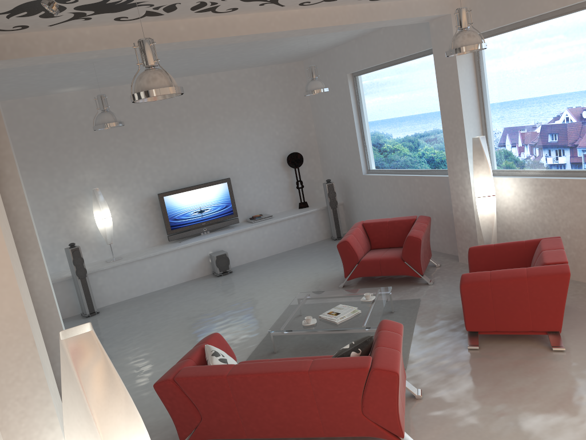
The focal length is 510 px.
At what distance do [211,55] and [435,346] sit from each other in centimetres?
504

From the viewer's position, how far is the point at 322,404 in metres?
3.48

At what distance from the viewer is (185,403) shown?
3.73 meters

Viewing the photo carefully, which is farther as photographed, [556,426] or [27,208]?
[27,208]

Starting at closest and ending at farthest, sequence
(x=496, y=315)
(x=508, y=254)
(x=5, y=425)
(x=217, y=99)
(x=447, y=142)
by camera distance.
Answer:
(x=5, y=425) < (x=496, y=315) < (x=508, y=254) < (x=447, y=142) < (x=217, y=99)

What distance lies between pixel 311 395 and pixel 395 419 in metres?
0.59

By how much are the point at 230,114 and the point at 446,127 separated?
14.2ft

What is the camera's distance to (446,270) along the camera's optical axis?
23.1 ft

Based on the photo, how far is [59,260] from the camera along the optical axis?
8.52 m

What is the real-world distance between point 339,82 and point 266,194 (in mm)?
2557

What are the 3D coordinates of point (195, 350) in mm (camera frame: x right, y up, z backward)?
(-797, -1068, -4143)

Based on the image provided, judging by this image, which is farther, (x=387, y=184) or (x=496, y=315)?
(x=387, y=184)

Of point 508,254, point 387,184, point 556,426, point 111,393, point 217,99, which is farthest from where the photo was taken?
point 217,99

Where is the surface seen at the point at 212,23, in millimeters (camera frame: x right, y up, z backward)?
(-795, 1930, -4982)

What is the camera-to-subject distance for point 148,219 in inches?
359

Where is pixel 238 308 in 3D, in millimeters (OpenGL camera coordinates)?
(-759, -1228, -7049)

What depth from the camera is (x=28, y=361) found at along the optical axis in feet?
6.50

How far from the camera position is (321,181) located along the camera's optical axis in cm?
1059

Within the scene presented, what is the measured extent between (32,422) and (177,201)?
7216mm

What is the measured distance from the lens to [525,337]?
15.7 ft

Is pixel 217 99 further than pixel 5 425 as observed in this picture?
Yes

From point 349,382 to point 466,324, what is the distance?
194 cm

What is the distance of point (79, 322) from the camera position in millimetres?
7725
